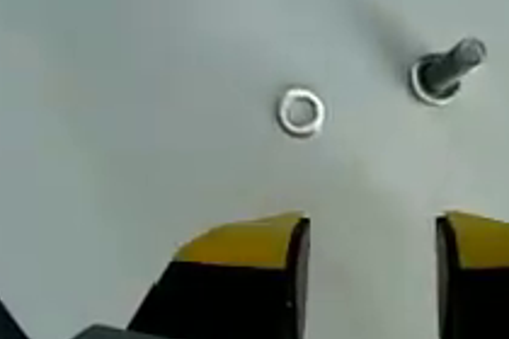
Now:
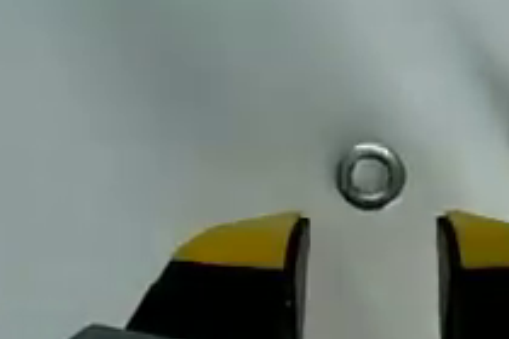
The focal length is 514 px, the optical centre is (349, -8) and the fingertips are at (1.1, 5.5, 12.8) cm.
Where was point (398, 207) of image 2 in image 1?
[322, 136]
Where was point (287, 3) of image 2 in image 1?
out of view
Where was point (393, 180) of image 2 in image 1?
[318, 115]
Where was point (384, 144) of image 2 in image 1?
[309, 89]
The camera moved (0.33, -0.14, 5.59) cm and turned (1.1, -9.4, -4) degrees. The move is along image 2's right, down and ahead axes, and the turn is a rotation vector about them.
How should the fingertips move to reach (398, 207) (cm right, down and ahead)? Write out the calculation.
Match in image 1: (322, 136)
Lens distortion: too large to triangulate
Estimated depth: about 13.1 cm
Right of the camera: about 1.3 cm
Down from the camera: about 5.9 cm
From the fingertips = (right, down, depth) - fingertips = (1.3, 5.9, 13.1) - (1.1, 5.5, 12.8) = (0.2, 0.4, 0.3) cm
Is that point where the fingertips would close? yes
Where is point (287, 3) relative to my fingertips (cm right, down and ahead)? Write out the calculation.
Match in image 1: out of view, so can't triangulate
Estimated depth: about 15.2 cm
Right of the camera = (x - centre x) * depth / focal length = (287 - 349) * 15.2 / 514 = -1.8 cm
Down from the camera = (y - centre y) * depth / focal length = (3 - (-8)) * 15.2 / 514 = 0.3 cm
From the fingertips = (right, down, depth) - fingertips = (-1.8, 0.3, 15.2) - (1.1, 5.5, 12.8) = (-2.9, -5.2, 2.4) cm
Is that point where the fingertips would close? no
